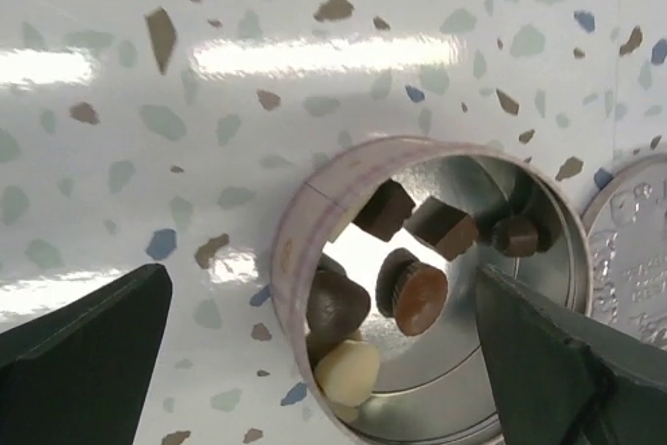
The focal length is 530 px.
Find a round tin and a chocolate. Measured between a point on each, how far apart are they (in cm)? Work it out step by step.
Round tin: at (429, 410), depth ≈ 26.5 cm
Chocolate: at (382, 217), depth ≈ 23.2 cm
Difference in the image plane ≈ 10.4 cm
Depth difference = 26.5 - 23.2 = 3.3 cm
Straight-line distance = sqrt(difference in the image plane^2 + depth difference^2) = sqrt(10.4^2 + 3.3^2) = 10.9 cm
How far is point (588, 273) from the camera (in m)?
0.239
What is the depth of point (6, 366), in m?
0.078
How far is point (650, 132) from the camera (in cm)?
31.1
